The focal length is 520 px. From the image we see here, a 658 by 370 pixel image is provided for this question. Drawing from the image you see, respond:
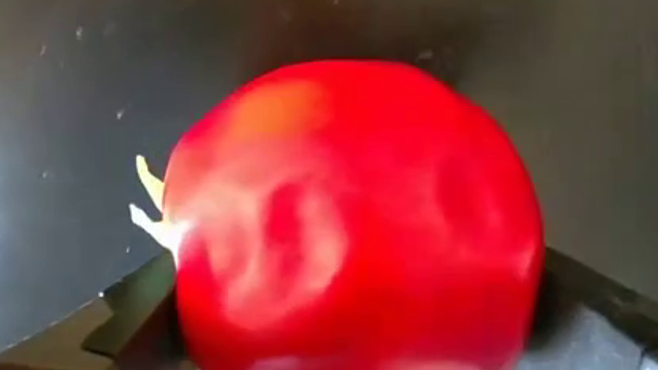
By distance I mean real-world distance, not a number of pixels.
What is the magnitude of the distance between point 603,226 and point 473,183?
3.57 inches

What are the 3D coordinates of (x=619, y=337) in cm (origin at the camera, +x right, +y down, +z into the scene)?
(3.6, 1.9, 6.5)

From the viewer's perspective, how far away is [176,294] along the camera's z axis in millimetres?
76

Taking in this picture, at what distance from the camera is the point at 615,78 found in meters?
0.122

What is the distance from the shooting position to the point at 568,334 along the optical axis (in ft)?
0.247

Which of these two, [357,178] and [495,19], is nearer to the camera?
[357,178]

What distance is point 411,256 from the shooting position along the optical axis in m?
0.071

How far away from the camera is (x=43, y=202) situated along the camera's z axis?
137 millimetres

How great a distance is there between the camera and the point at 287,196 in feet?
0.237

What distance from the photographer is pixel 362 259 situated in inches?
2.76

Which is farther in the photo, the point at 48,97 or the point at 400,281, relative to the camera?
the point at 48,97

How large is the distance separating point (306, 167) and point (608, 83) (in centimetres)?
8.8

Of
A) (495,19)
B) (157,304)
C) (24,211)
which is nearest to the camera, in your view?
(157,304)

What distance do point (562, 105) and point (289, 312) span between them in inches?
3.57

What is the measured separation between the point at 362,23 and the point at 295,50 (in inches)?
0.64

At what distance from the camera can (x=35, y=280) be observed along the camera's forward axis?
15.3 centimetres

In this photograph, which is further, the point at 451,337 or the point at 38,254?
the point at 38,254

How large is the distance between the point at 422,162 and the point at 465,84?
0.184ft

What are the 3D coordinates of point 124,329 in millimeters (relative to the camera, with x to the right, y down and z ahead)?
(-25, 18, 63)

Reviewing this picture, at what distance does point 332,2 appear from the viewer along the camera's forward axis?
11.1 centimetres

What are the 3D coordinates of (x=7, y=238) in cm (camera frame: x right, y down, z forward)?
(-9.3, 1.6, 14.4)

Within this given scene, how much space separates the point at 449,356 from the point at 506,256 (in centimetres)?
1.7

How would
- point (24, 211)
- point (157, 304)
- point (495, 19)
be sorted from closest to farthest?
point (157, 304) → point (495, 19) → point (24, 211)
